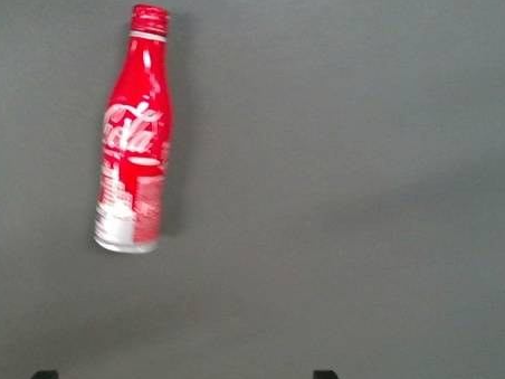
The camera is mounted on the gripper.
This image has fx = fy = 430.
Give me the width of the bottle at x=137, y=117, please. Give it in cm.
4.9 centimeters
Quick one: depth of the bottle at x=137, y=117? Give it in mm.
315 millimeters
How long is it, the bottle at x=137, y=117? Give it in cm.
18.5 centimeters
